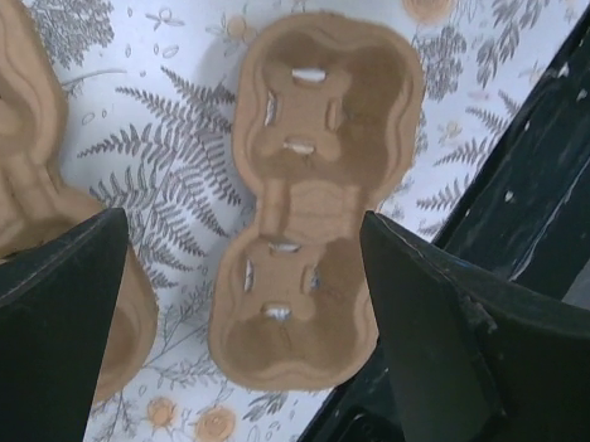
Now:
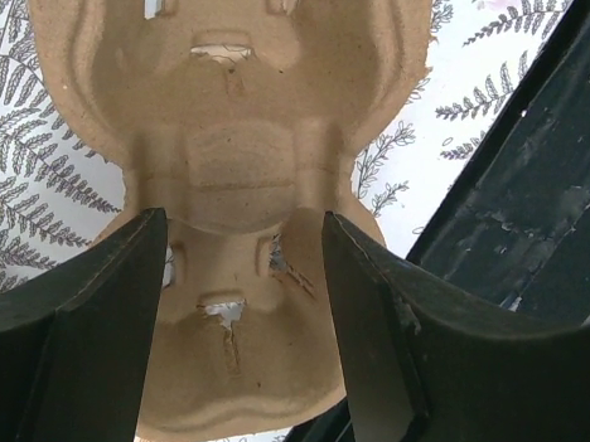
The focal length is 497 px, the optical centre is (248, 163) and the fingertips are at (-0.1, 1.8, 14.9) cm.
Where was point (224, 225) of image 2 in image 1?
[306, 235]
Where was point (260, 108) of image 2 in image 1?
[325, 176]
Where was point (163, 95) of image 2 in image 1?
[271, 165]
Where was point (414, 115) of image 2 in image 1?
[403, 202]
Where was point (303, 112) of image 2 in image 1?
[346, 182]
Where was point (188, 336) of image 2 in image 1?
[256, 327]
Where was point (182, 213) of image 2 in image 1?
[279, 229]
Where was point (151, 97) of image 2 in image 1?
[267, 165]
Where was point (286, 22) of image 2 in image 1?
[335, 135]
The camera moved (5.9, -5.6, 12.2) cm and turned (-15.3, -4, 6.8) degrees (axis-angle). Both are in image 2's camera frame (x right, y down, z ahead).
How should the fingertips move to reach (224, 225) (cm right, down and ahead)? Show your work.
In image 1: (306, 235)
Lens distortion: small
Corrected for the turn = (306, 235) rotated by (15.3, 4, -6.8) degrees = (342, 92)
Shift in y = 92 - 225 = -133 px
Pixels from centre = 92 - 163 = -71 px
Depth = (focal length * move down - pixels from centre * move ahead) / shift = (497 * (-5.6) - (-71) * 12.2) / (-133) = (-2783.2 - (-866.2)) / (-133) = -1917 / (-133) = 14.4 cm
Right of the camera = (x - centre x) * depth / focal length = (224 - 248) * 14.4 / 497 = -0.7 cm
Down from the camera = (y - centre y) * depth / focal length = (225 - 163) * 14.4 / 497 = 1.8 cm
Offset = (right, down, depth) - fingertips = (-0.7, 1.8, 14.4) - (-0.1, 1.8, 14.9) = (-0.6, 0.0, -0.5) cm
Between the fingers? yes
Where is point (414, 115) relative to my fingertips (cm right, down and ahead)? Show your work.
In image 1: (403, 202)
Lens distortion: small
Corrected for the turn = (403, 202) rotated by (15.3, 4, -6.8) degrees = (441, 46)
Shift in y = 46 - 115 = -69 px
Pixels from centre = 46 - 163 = -117 px
Depth = (focal length * move down - pixels from centre * move ahead) / shift = (497 * (-5.6) - (-117) * 12.2) / (-69) = (-2783.2 - (-1427.4)) / (-69) = -1355.8 / (-69) = 19.6 cm
Right of the camera = (x - centre x) * depth / focal length = (414 - 248) * 19.6 / 497 = 6.5 cm
Down from the camera = (y - centre y) * depth / focal length = (115 - 163) * 19.6 / 497 = -1.9 cm
Offset = (right, down, depth) - fingertips = (6.5, -1.9, 19.6) - (-0.1, 1.8, 14.9) = (6.6, -3.7, 4.7) cm
Between the fingers? no
